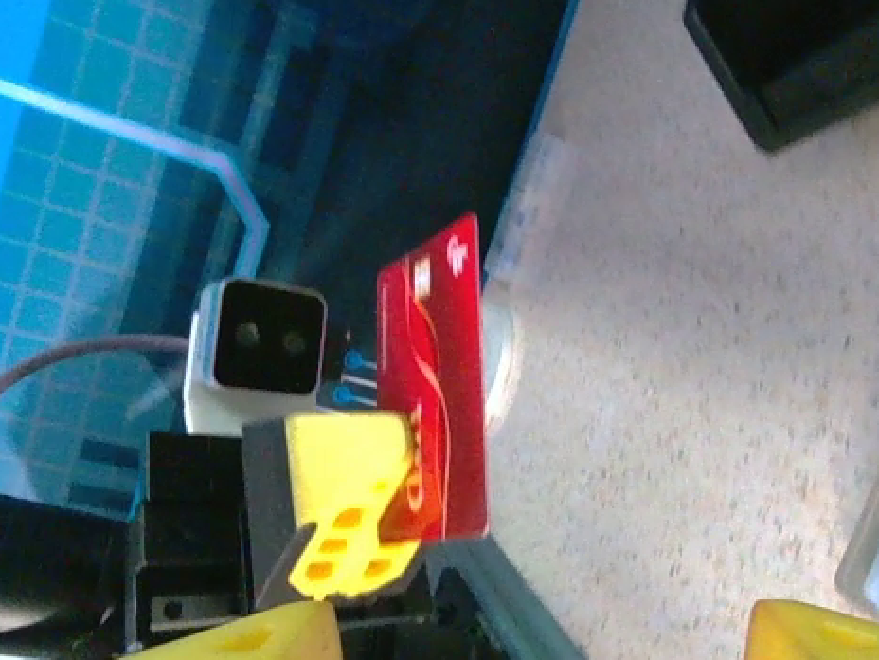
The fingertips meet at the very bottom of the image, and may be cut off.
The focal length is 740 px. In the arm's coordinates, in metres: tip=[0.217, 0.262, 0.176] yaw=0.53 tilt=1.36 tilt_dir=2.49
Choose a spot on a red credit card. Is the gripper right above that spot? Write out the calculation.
Red credit card: at (436, 376)
Where the gripper would land: right of the image
Gap right in the image ~ -0.071 m
Gap up in the image ~ 0.094 m
Image right, in the arm's axes = (cos(yaw), sin(yaw)) = (cos(0.53), sin(0.53)) = (0.863, 0.506)
Image up, in the arm's axes = (-sin(yaw), cos(yaw)) = (-0.506, 0.863)
Move = gap right * image right + gap up * image up = -0.071 * (0.863, 0.506) + 0.094 * (-0.506, 0.863) = (-0.109, 0.045) m
Goal = tip + move = (0.217, 0.262) + (-0.109, 0.045) = (0.108, 0.307) m
Length of the move = sqrt((-0.109)**2 + 0.045**2) = 0.118 m
Lined up (within 0.02 m)? 0.118 >= 0.02, so no
